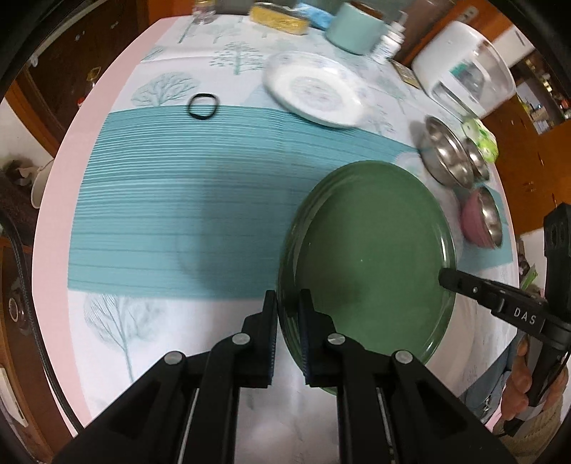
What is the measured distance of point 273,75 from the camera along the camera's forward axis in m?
0.24

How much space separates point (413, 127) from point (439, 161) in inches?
3.70

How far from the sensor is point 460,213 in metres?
0.30

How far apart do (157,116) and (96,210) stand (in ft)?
0.40

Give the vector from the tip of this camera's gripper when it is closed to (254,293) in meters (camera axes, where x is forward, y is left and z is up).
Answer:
(0.052, 0.025, -0.009)

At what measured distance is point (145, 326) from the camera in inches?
5.90

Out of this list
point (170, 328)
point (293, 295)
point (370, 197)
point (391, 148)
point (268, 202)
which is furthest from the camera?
point (391, 148)

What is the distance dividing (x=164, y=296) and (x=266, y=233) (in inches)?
4.19

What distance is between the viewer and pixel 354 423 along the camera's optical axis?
3.9cm

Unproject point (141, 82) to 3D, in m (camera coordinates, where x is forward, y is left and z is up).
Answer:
(0.190, 0.193, 0.216)

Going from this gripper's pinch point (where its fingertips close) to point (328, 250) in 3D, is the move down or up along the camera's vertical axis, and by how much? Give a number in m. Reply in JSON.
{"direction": "up", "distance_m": 0.030}

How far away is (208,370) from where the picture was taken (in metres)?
0.06

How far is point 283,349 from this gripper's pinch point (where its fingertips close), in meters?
0.08

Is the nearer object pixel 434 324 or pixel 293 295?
pixel 293 295

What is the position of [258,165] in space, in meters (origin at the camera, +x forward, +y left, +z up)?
(0.208, 0.026, 0.076)

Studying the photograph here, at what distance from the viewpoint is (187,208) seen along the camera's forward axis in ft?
0.59

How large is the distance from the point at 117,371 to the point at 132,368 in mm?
19

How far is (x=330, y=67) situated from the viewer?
0.881ft

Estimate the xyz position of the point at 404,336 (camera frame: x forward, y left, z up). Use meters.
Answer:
(0.140, -0.093, -0.073)

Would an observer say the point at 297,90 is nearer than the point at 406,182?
No

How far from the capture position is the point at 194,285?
170 millimetres

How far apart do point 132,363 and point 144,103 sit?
28.2 cm

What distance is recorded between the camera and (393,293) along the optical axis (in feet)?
0.46

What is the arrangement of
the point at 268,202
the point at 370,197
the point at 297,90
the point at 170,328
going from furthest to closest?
the point at 297,90 > the point at 268,202 > the point at 170,328 > the point at 370,197

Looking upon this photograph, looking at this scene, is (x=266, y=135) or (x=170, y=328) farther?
(x=266, y=135)

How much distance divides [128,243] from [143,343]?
0.09 meters

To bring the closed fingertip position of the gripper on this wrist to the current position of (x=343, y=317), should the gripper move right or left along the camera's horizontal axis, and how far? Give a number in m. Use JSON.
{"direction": "right", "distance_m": 0.037}
